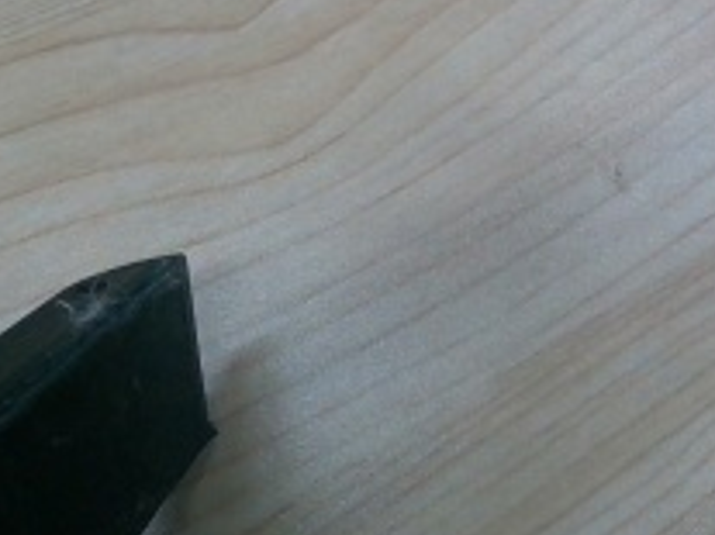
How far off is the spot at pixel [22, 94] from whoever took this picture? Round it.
13 centimetres
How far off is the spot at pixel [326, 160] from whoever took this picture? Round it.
11 centimetres
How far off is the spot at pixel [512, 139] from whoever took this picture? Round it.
11 centimetres
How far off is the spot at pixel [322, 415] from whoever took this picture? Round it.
10 centimetres
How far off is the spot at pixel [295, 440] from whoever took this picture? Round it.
10 centimetres
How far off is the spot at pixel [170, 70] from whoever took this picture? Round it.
13 centimetres
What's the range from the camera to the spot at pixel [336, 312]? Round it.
10 centimetres
